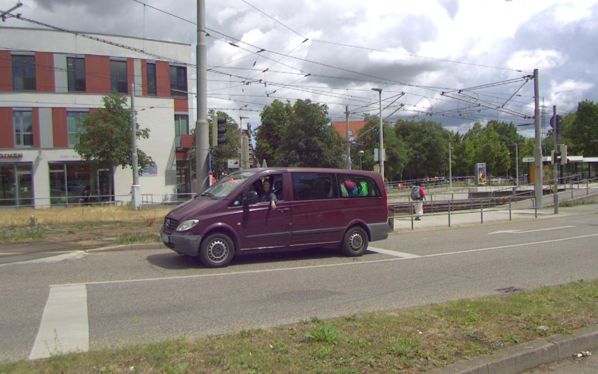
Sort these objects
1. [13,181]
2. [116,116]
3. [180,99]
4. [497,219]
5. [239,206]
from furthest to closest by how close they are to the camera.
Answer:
[180,99] → [13,181] → [116,116] → [497,219] → [239,206]

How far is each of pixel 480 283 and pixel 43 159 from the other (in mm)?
33753

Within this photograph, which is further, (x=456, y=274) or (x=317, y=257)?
(x=317, y=257)

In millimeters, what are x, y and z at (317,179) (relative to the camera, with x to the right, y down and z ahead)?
(426, -171, 11361)

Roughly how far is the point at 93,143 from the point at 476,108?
23.8 metres

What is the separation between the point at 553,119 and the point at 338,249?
16.0 m

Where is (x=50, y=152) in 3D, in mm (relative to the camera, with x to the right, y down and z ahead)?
(-18715, -2459, 33037)

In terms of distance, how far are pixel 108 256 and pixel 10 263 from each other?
183 cm

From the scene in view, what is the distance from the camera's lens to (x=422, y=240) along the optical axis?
12.5m

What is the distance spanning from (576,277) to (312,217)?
4673mm

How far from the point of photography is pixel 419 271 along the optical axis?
327 inches

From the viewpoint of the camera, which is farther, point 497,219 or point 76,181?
point 76,181

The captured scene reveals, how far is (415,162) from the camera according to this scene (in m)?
51.1

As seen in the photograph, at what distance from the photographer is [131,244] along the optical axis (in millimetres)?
10396

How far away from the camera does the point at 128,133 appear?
31.0 m

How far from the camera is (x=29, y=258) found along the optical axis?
8965 millimetres

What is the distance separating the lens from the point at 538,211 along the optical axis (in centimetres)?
2101

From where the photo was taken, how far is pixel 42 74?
32732 mm

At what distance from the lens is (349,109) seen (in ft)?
116

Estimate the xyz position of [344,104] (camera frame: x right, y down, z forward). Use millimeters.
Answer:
(3362, -5975, 35066)

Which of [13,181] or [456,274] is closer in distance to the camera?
[456,274]

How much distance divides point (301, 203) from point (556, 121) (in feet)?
56.8

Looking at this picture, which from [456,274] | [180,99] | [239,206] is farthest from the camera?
[180,99]
